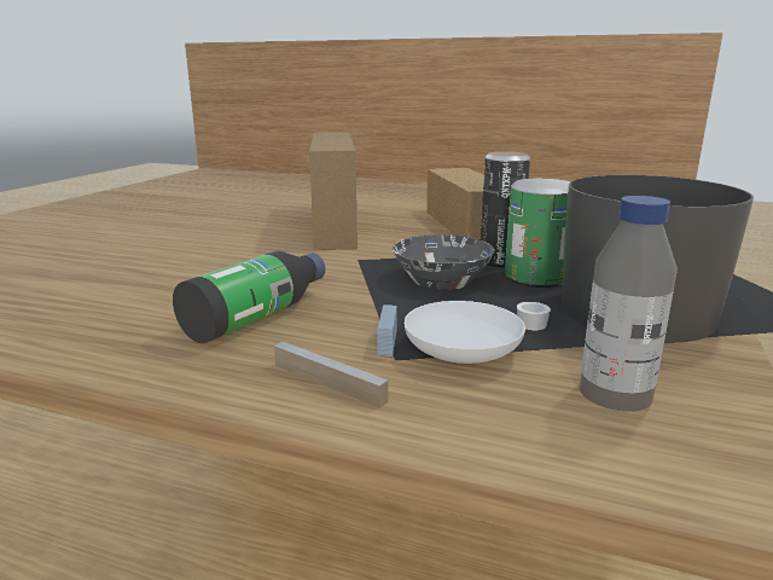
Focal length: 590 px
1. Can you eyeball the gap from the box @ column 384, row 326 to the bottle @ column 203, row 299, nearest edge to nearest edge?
3.7in
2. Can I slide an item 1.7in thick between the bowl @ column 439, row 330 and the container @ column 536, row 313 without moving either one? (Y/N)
N
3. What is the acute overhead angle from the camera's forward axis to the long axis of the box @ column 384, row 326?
5°
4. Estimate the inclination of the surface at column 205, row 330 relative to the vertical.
0°
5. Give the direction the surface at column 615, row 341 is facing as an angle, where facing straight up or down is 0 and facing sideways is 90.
90°
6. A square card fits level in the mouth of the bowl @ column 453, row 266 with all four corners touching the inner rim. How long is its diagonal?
4.4in
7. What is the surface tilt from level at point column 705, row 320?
86°
